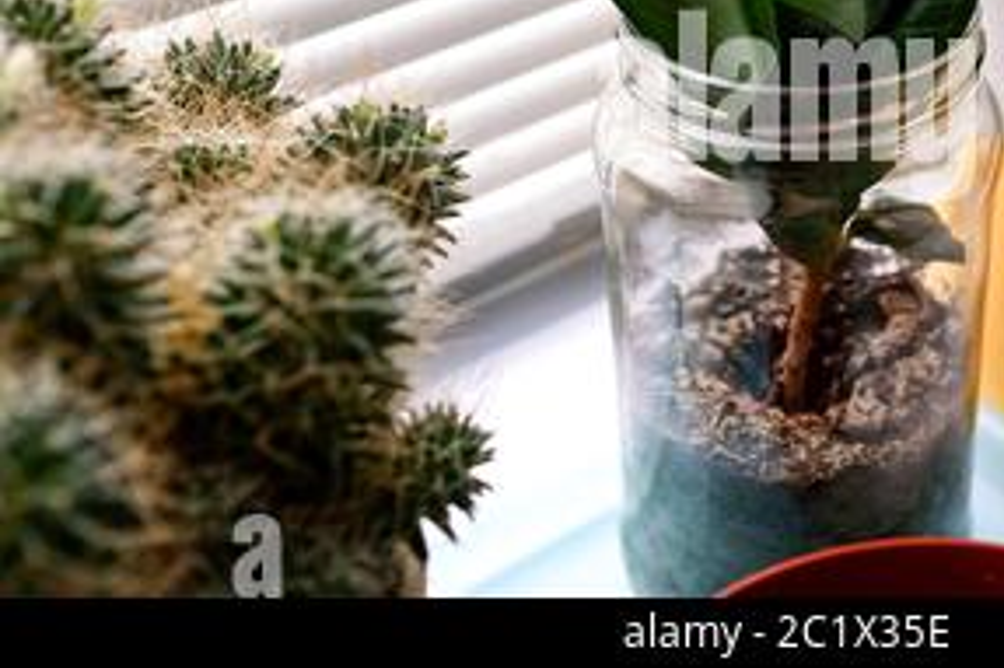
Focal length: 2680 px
### Determine whether the terracotta pot seen at (932, 575) is positioned farther from the camera than the blue tray seen at (998, 512). Answer yes or no.
no

### The glass jar seen at (792, 309) is how far from the terracotta pot seen at (932, 575)? Use a full sentence.
The glass jar seen at (792, 309) lies at a distance from the terracotta pot seen at (932, 575) of about 13.3 centimeters.

### What's the z-distance of the glass jar seen at (792, 309) from the camera? Use a full sentence.
The depth of the glass jar seen at (792, 309) is 81.8 centimeters.

